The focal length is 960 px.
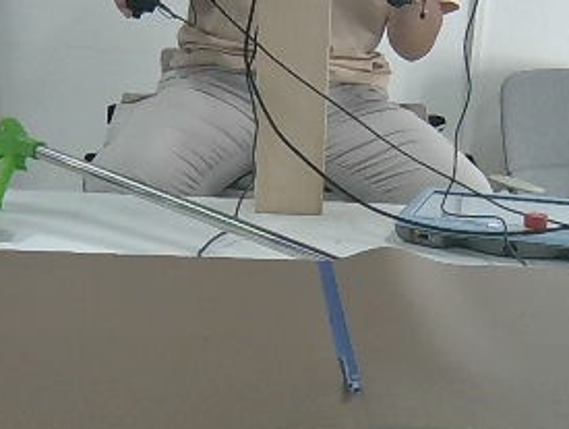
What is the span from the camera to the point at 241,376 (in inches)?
19.58

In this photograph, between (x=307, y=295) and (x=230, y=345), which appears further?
(x=307, y=295)

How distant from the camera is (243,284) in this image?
65.5 cm

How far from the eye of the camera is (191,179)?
1555mm

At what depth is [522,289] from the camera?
0.665 m

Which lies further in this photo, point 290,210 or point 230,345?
point 290,210

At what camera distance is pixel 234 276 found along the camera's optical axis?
2.201ft

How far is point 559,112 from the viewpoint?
98.75 inches

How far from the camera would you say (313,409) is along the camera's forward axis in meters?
0.459

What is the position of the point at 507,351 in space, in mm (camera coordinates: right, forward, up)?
(129, 546, -79)

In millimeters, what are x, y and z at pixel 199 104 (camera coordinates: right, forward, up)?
(-140, 1640, 180)

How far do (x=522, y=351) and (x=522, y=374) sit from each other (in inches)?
1.46

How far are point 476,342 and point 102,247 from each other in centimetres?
64.9

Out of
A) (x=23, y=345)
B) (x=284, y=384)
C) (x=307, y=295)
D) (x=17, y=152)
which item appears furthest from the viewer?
(x=17, y=152)

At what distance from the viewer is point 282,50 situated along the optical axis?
1.290 meters

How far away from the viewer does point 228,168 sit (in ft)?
5.258

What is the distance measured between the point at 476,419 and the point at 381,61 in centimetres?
145.2

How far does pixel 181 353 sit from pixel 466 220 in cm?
72.6

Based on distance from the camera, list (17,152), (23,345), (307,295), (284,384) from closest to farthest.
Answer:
(284,384) → (23,345) → (307,295) → (17,152)

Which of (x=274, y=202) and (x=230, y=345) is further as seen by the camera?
(x=274, y=202)

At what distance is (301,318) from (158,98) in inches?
43.51

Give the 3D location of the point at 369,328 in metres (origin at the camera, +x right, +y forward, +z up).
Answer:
(0.051, 0.574, -0.068)

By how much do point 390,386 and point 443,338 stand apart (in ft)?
0.273
